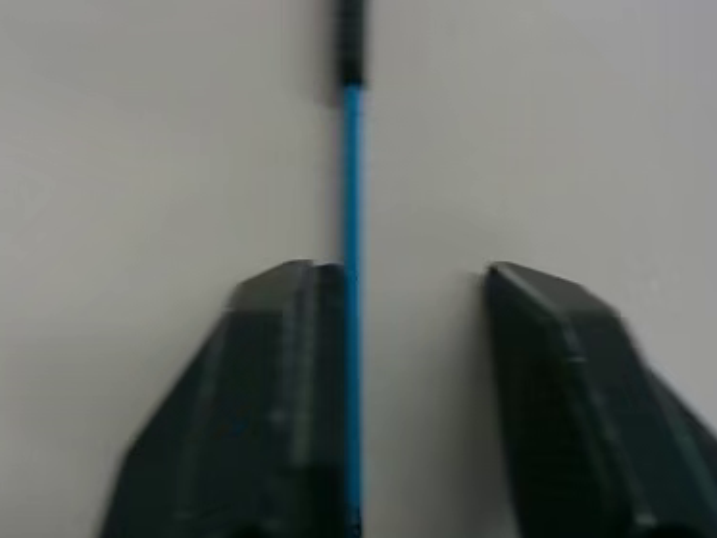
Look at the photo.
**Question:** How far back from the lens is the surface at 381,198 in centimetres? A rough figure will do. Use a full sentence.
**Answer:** From the viewpoint of this photo, the surface at 381,198 is 10 centimeters away.

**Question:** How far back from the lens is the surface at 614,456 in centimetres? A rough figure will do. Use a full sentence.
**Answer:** The distance from the camera to the surface at 614,456 is 6 centimeters.

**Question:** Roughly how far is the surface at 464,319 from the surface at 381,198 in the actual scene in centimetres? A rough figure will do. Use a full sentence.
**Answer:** Between the surface at 464,319 and the surface at 381,198, the distance is 2 centimeters.

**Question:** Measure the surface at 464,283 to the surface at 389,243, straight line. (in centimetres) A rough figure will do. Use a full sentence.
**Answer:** Between the surface at 464,283 and the surface at 389,243, the distance is 1 centimeter.

